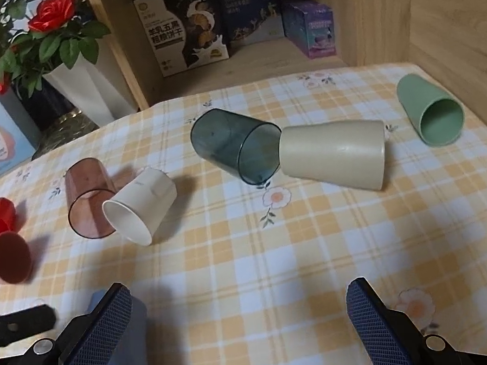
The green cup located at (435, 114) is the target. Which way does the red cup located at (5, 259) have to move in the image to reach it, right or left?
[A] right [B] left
[A] right
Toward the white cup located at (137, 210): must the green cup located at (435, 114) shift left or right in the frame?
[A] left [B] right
[A] left
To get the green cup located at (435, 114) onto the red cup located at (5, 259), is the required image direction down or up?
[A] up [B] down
[B] down
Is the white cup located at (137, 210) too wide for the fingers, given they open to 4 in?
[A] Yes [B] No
[B] No
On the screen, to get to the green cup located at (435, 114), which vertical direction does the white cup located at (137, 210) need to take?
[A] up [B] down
[A] up
